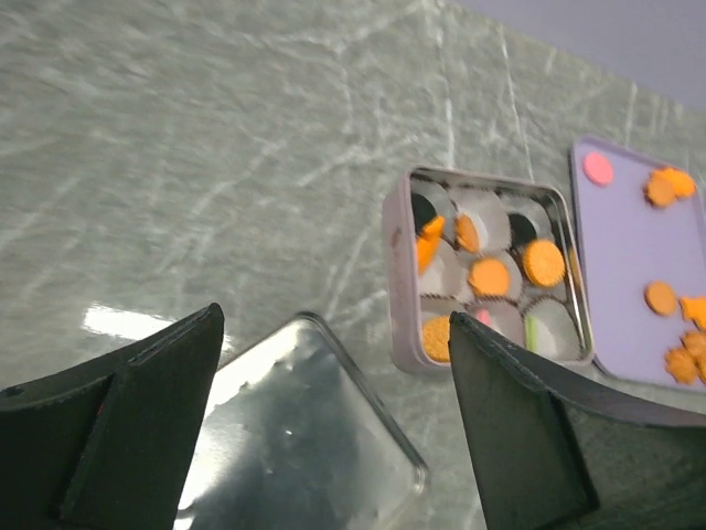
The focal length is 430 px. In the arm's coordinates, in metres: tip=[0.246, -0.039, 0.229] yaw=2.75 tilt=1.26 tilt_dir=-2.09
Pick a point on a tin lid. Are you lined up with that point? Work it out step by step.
Tin lid: at (299, 443)
Spot straight below the gripper: (249, 379)
Gap right in the image ≈ 0.043 m
Gap up in the image ≈ -0.048 m
Image right, in the arm's axes = (cos(yaw), sin(yaw)) = (cos(2.75), sin(2.75)) = (-0.924, 0.382)
Image up, in the arm's axes = (-sin(yaw), cos(yaw)) = (-0.382, -0.924)
Move = gap right · image right + gap up · image up = 0.043 · (-0.924, 0.382) + (-0.048) · (-0.382, -0.924) = (-0.021, 0.061) m
New position = tip + move = (0.246, -0.039) + (-0.021, 0.061) = (0.225, 0.022) m
Distance to move = √((-0.021)² + 0.061²) = 0.065 m
Lined up (within 0.02 m)? 0.065 ≥ 0.02, so no
